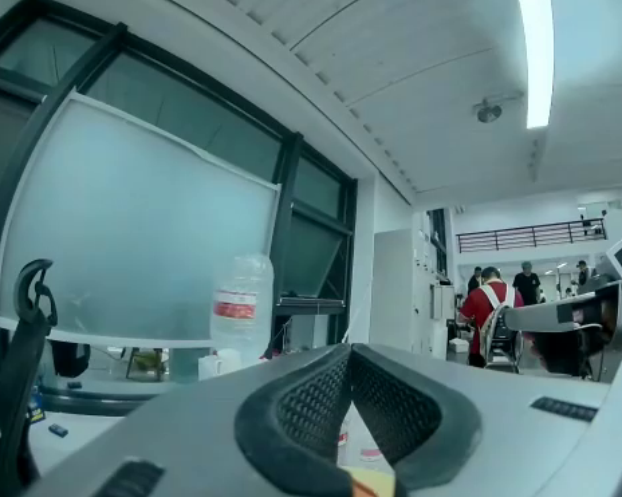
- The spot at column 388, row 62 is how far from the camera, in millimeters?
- Estimated at 1112 millimeters.
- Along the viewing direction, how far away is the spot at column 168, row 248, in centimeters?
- Looks like 104.7 centimeters.
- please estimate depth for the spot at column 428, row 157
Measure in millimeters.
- Its depth is about 2018 millimeters.
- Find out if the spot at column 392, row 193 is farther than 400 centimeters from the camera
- no
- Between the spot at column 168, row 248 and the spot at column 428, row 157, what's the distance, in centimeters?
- roughly 260.1 centimeters
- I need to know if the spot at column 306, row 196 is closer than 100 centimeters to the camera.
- no
